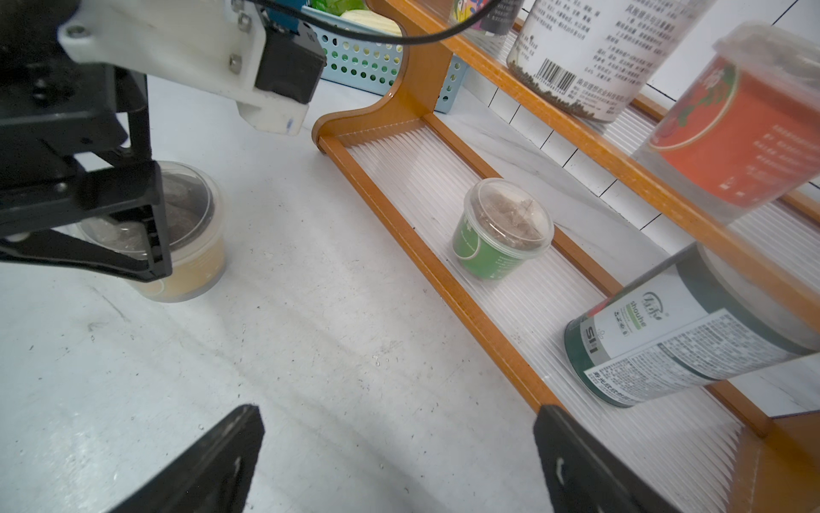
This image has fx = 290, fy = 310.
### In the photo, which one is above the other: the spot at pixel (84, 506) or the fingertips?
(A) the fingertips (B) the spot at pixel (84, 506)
(A) the fingertips

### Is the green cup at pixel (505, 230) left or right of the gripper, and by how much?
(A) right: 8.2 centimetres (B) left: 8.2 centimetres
(A) right: 8.2 centimetres

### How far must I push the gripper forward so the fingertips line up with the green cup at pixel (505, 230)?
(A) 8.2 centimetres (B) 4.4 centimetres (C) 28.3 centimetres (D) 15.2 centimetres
(D) 15.2 centimetres

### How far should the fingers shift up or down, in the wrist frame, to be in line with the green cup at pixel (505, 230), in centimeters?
up: 0.3 centimetres

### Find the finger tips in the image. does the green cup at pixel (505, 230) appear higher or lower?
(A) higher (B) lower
(A) higher

